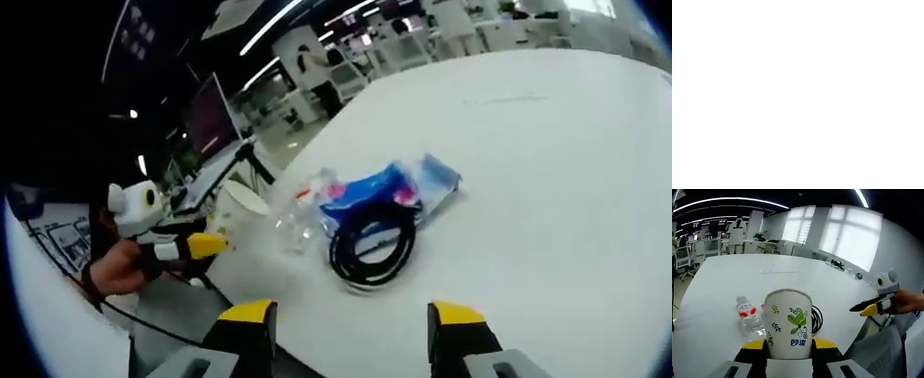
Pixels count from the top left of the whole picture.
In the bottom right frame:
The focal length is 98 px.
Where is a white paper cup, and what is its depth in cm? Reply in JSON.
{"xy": [788, 320], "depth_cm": 10.1}
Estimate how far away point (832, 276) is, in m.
0.907
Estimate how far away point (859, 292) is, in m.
0.739
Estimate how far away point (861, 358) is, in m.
0.172
